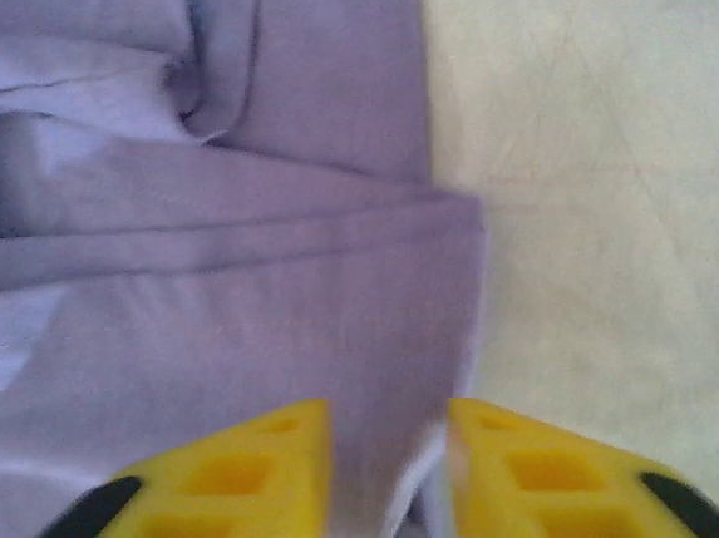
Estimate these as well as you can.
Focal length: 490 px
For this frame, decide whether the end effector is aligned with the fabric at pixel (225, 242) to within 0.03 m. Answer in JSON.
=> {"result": false}
